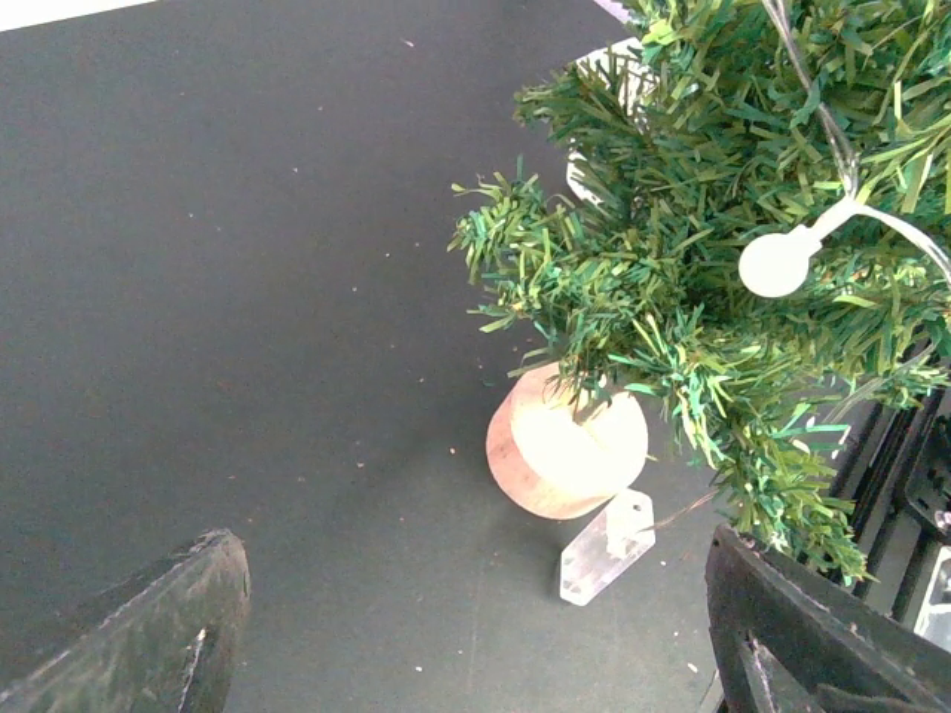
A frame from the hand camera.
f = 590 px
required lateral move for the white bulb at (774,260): right
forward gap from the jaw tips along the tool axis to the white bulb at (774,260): 6.7 centimeters
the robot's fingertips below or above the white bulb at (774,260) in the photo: below
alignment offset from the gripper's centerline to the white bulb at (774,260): 7.1 centimeters to the right / 3.2 centimeters up
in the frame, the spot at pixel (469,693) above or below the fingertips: below
